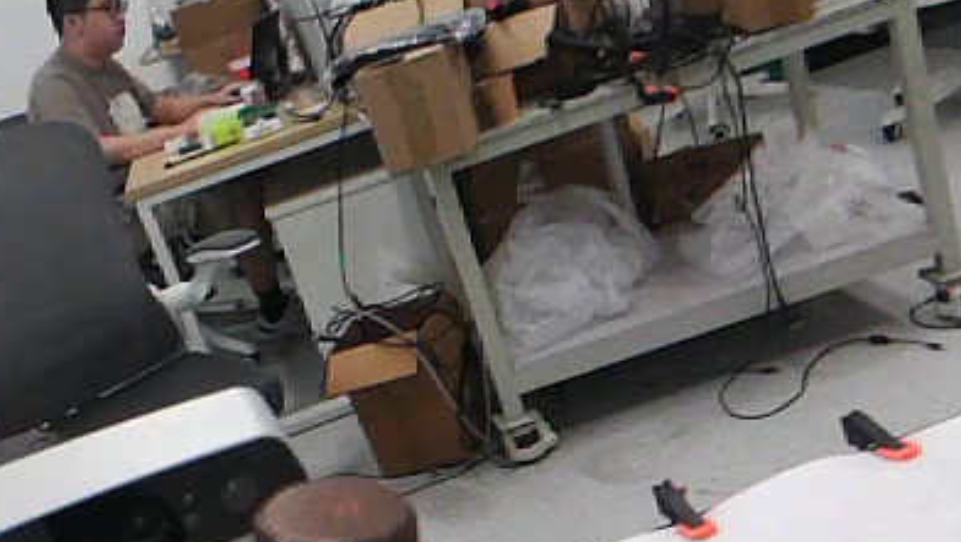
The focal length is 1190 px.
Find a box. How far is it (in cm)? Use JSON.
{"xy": [413, 99], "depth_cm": 243.3}
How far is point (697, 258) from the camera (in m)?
2.92
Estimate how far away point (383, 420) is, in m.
2.86
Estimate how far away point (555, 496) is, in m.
2.55
